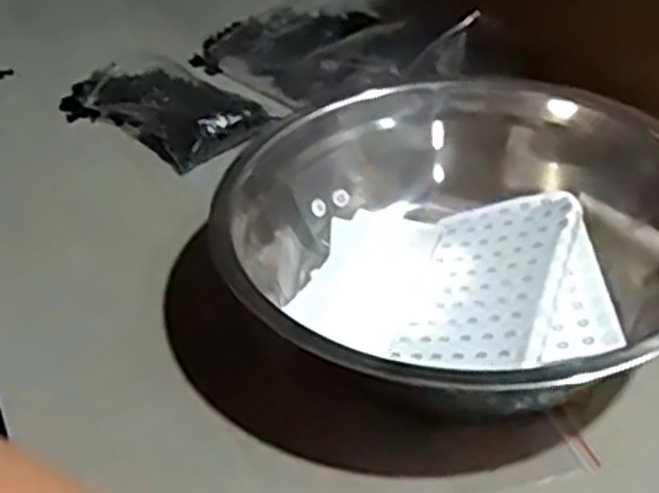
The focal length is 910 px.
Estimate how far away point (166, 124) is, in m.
0.673
